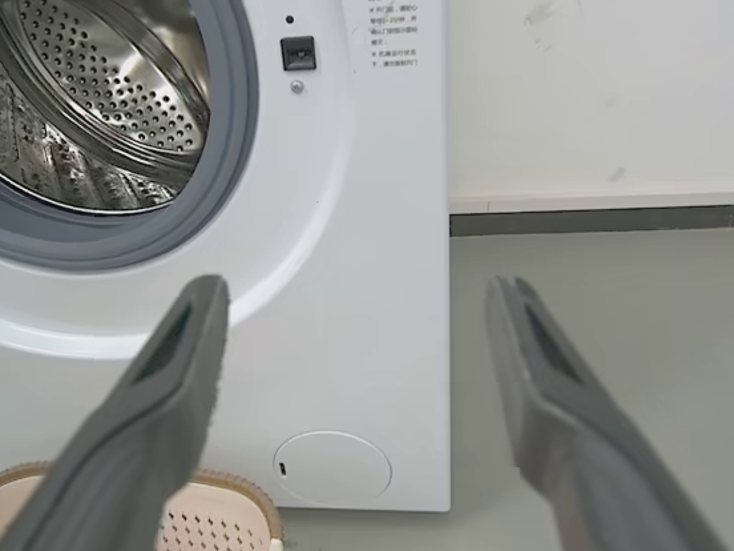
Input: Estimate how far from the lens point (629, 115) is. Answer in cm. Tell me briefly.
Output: 103.3 cm from the camera.
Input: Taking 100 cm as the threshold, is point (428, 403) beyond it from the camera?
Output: Nope.
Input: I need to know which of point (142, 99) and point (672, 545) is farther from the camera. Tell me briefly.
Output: Farther: point (142, 99)
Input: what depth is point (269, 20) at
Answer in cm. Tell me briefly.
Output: Roughly 42.9 cm.
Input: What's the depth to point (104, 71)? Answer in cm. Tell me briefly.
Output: It's roughly 83.2 cm from the lens.
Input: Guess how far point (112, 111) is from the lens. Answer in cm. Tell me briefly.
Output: It's roughly 85.3 cm from the lens.
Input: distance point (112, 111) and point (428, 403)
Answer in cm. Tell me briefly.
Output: Somewhere around 57.9 cm.
